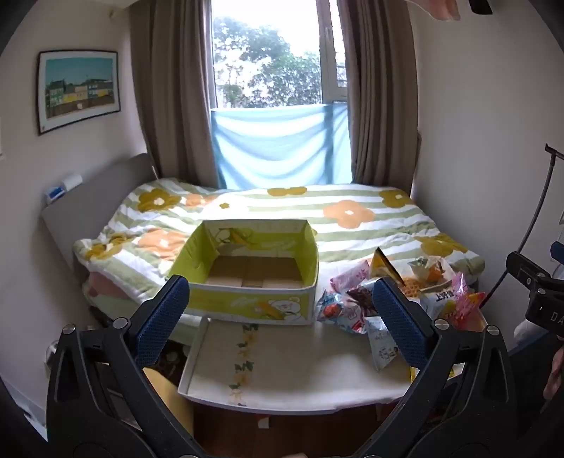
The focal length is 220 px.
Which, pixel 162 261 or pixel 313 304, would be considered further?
pixel 162 261

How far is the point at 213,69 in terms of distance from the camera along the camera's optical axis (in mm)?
1447

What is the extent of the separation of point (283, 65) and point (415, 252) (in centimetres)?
161.2

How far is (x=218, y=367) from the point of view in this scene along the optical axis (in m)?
0.340

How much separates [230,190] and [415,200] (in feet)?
4.781

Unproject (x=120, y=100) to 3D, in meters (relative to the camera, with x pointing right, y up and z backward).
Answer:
(-1.331, 0.959, -1.212)

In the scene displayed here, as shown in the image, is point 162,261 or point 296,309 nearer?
point 296,309

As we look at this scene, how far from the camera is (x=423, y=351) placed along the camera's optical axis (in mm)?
61

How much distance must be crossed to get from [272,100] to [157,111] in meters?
0.963

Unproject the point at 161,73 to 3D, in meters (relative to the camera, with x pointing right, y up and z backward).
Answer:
(-1.003, 1.201, -1.307)

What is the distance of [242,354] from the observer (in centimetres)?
37.1

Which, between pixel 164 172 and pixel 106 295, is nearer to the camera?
pixel 106 295

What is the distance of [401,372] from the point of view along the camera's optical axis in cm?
29.3

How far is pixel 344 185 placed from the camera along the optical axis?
1.543 meters

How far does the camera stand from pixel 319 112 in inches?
60.48

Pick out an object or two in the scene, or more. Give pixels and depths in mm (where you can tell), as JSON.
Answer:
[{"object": "flowered striped quilt", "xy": [353, 218], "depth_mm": 1171}, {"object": "empty yellow-green cardboard box", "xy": [247, 292], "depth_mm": 376}, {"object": "grey headboard", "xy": [88, 208]}]

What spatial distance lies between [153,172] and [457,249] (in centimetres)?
209.5

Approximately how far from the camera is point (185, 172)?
1723mm
